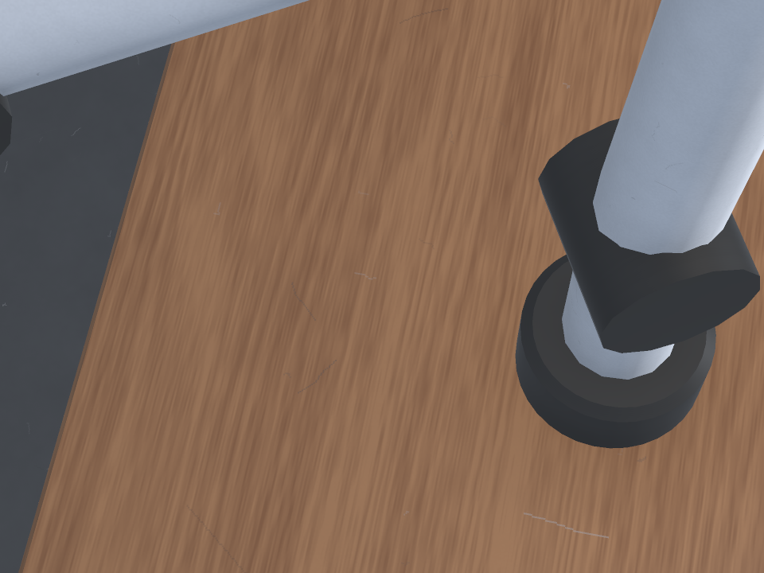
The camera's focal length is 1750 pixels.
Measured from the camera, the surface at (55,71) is 0.412 m away.
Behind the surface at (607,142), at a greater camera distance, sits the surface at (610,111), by 0.159 m.
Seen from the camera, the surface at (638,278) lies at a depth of 0.526 m.
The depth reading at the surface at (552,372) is 0.616 m.
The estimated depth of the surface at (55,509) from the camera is 0.632 m.
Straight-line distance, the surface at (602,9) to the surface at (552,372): 0.182 m.
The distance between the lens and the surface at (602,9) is 0.722 m.
